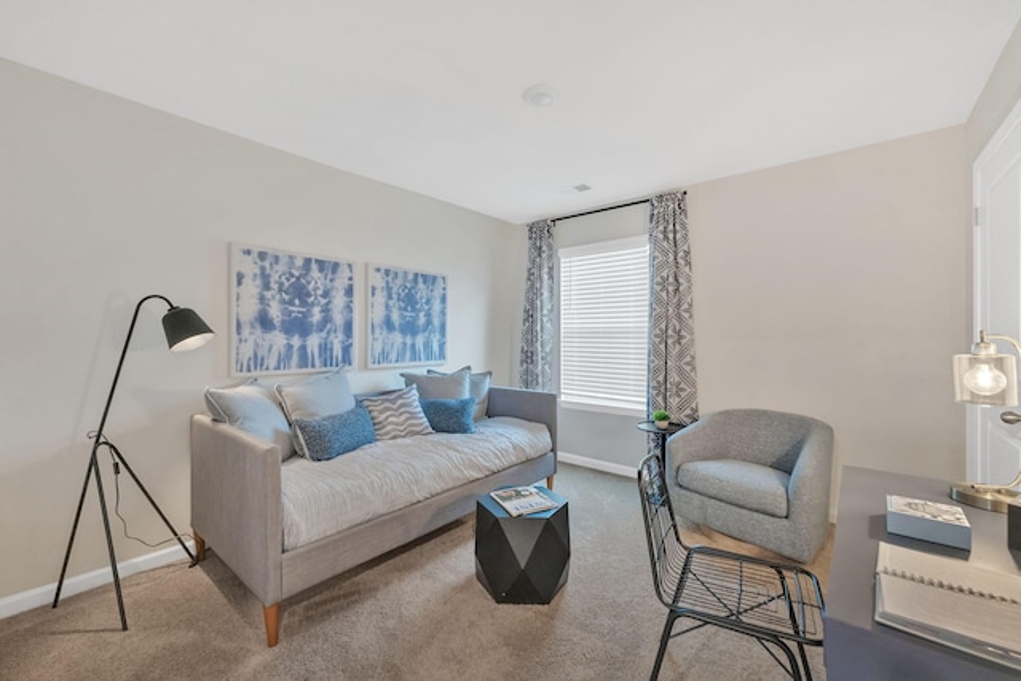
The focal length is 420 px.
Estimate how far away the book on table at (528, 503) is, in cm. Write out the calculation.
Opposite edges: (490, 493), (558, 504)
Physical size ~ 36.4 cm
Apparent size = sqrt((558 - 490)**2 + (504 - 493)**2) = 69 px
Distance from the camera = focal length * physical size / apparent size = 420 * 36.4 / 69 = 221.6 cm
